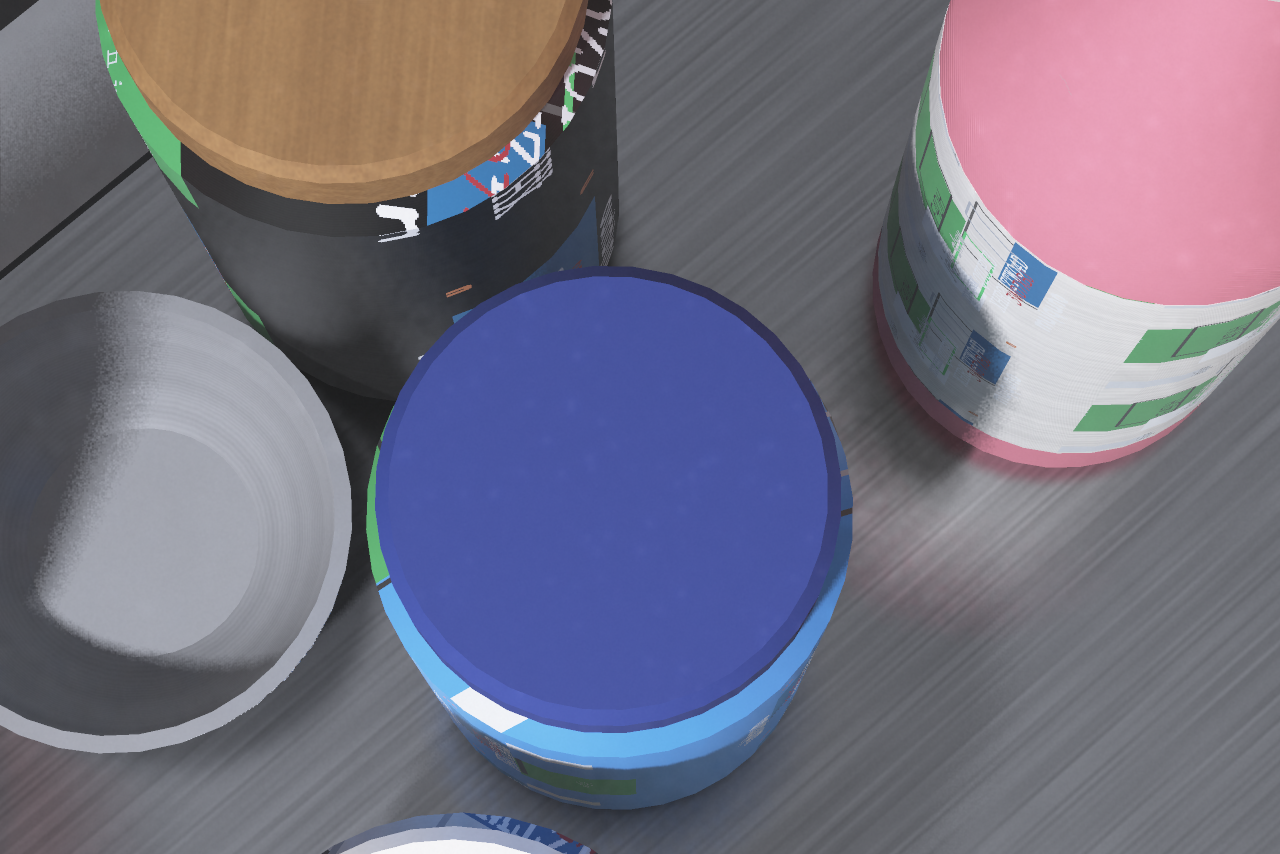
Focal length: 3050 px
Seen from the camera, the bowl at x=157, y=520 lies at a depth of 0.558 meters.
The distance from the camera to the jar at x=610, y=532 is 0.419 meters.
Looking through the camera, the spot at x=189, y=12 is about 0.426 meters away.
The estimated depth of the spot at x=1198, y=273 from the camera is 0.415 meters.
